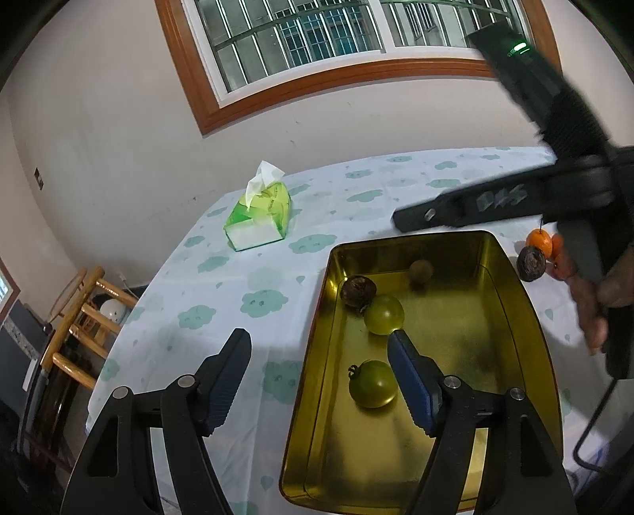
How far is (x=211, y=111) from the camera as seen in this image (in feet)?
2.367

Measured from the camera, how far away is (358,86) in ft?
2.041

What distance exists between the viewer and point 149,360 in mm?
262

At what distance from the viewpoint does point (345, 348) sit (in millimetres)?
215

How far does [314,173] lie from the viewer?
60.5cm

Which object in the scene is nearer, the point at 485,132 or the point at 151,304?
the point at 151,304

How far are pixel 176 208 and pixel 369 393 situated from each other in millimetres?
1178

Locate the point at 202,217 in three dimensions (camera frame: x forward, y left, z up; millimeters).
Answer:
(612, 320, 142)

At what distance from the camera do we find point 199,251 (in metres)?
0.455

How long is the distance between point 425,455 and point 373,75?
2.924 ft

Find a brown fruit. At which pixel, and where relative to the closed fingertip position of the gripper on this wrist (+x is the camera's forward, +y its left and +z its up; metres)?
(421, 270), offset (0.104, -0.105, 0.032)

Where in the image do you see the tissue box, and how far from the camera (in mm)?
(260, 222), 373 mm

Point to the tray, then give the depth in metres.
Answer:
[511,277], 0.164 metres

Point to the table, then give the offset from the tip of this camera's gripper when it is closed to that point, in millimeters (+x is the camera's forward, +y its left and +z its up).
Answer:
(222, 301), offset (186, 132, -11)

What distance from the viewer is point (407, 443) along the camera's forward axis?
135mm

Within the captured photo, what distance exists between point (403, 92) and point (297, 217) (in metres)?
0.604

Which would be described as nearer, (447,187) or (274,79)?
(447,187)

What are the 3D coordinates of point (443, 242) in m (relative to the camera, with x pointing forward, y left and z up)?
(0.225, -0.128, 0.026)

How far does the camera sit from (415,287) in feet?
0.796

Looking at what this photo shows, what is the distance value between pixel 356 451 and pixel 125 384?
315 mm
